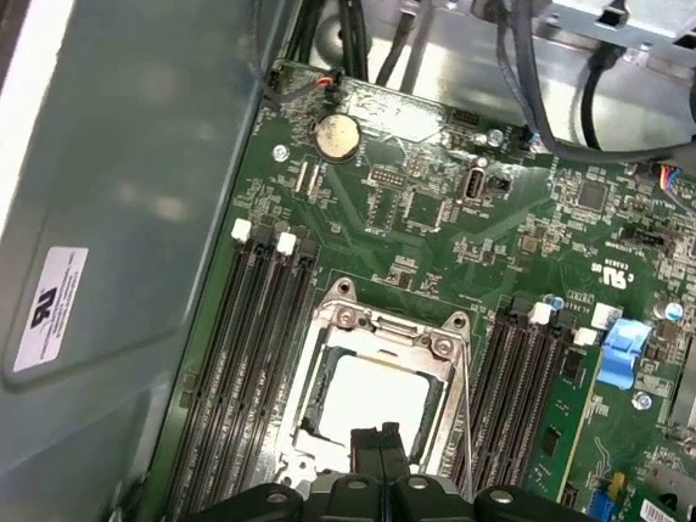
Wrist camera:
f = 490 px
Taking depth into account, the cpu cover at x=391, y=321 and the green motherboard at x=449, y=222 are 0.054 metres apart.
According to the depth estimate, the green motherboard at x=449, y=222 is 0.225 metres from the camera.
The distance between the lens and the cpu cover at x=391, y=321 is 0.218 metres.
